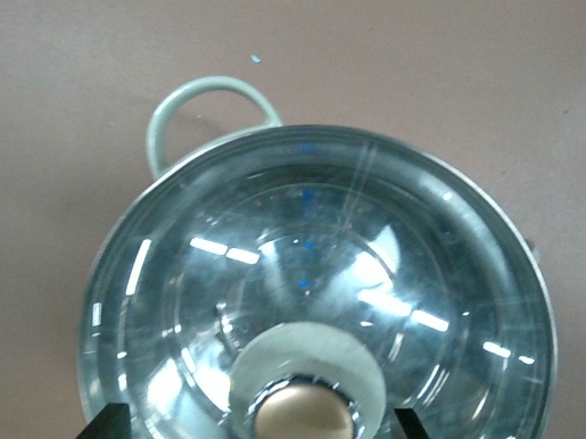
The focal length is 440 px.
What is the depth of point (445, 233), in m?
0.24
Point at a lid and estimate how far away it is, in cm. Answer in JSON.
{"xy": [310, 281], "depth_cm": 31.7}
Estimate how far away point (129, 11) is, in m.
0.33
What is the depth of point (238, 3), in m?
0.33
